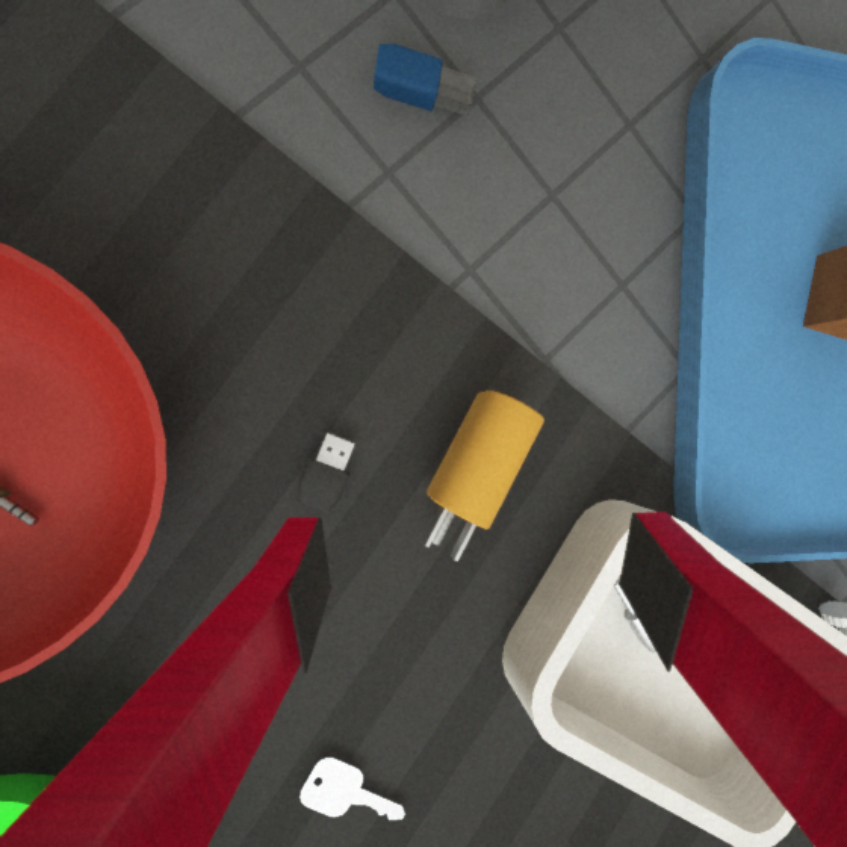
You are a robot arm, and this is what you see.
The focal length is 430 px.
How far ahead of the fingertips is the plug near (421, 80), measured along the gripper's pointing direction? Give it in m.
0.120
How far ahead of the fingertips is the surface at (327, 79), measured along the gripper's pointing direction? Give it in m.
0.126
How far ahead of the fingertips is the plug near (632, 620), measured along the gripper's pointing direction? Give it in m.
0.055
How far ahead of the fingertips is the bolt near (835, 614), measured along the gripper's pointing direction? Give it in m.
0.075
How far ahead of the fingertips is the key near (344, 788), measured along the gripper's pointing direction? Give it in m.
0.016
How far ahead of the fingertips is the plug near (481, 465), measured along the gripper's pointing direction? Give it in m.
0.047
